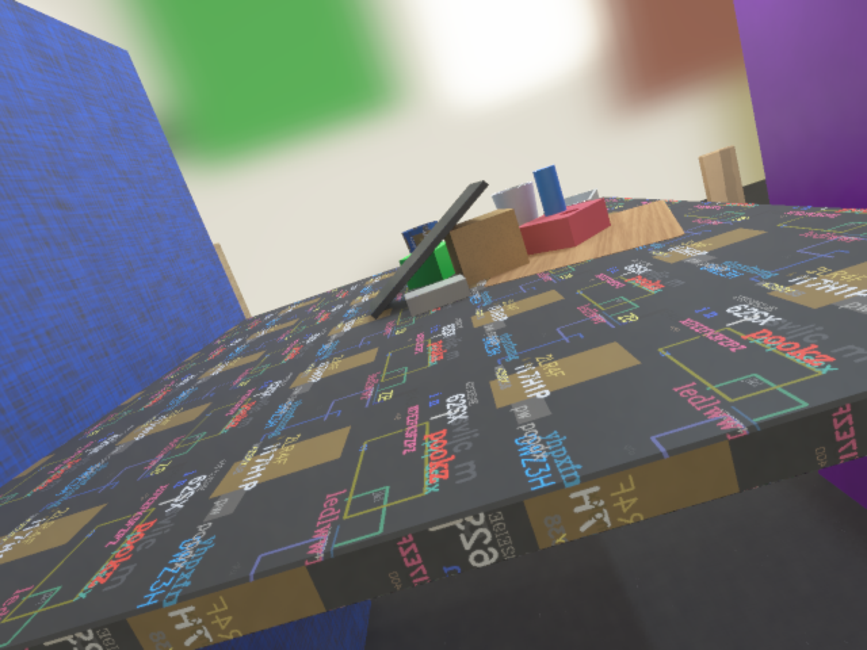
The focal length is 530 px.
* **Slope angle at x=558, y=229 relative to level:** 90 degrees
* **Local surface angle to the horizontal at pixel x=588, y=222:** 90 degrees
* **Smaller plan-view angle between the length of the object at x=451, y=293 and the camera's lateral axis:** 6 degrees
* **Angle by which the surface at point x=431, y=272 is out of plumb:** 0 degrees
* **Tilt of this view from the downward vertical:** 76 degrees
